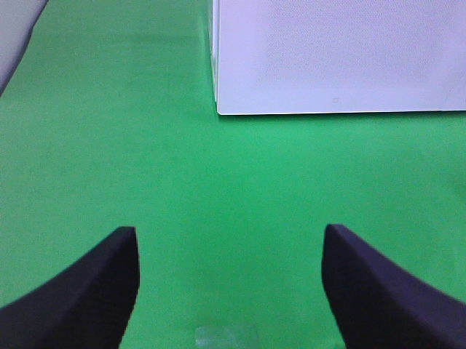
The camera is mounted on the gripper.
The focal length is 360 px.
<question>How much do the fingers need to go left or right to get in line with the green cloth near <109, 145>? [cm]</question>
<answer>16.5 centimetres to the left.</answer>
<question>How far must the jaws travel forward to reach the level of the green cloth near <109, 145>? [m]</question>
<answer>0.377 metres.</answer>
